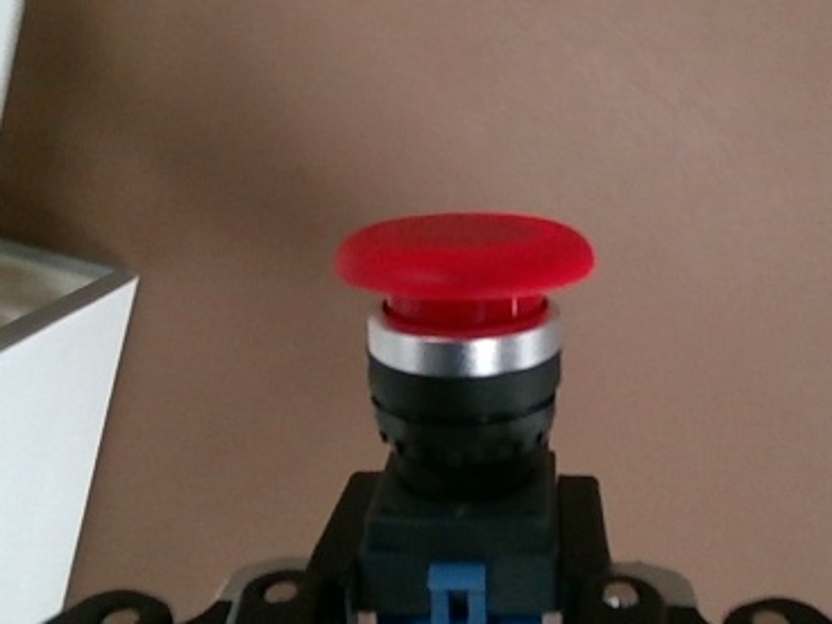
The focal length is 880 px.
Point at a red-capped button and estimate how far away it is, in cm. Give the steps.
Pixel: (452, 273)
Edge pixels: (338, 273), (588, 273)
Apparent size = 588 - 338 = 250 px
Real size: about 3.6 cm
Depth = focal length * real size / apparent size = 880 * 3.6 / 250 = 12.7 cm
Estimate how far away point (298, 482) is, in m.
0.49
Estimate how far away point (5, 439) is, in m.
0.36
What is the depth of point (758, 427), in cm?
49.6
